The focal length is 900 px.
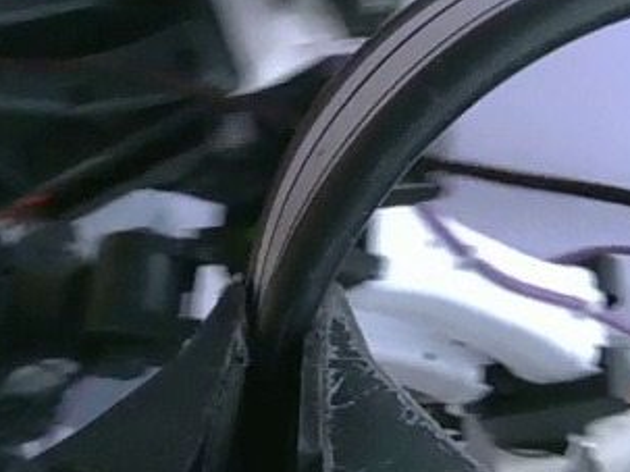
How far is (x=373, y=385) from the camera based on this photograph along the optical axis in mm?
103

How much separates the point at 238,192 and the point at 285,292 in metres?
0.234

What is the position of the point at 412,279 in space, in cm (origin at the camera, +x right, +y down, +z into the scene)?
(4.9, 2.1, 45.5)

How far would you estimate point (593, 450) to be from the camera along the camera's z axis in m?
0.598

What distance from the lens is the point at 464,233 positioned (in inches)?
19.15

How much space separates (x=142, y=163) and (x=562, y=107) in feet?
1.846

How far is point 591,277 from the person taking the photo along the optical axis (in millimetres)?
546

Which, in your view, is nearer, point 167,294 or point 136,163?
point 136,163

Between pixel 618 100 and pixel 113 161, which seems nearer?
pixel 113 161

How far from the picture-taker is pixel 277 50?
291 mm

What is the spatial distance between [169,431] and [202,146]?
213 millimetres

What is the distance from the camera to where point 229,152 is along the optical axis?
12.18 inches

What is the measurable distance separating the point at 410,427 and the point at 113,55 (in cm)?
21.3

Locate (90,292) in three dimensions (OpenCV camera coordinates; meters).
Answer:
(-0.140, 0.034, 0.569)

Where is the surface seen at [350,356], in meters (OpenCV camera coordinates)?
(0.004, 0.015, 0.112)

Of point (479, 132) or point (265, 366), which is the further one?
point (479, 132)

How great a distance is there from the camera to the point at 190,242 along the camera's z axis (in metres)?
0.571

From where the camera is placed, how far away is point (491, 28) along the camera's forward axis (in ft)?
0.379

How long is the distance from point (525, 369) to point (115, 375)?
25.0 cm

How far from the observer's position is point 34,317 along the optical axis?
59.3 centimetres

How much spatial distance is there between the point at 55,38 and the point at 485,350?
34.0cm

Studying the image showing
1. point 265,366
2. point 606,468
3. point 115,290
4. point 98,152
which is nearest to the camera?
point 265,366

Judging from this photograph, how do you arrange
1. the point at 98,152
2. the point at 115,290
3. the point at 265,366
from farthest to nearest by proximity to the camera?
the point at 115,290 → the point at 98,152 → the point at 265,366
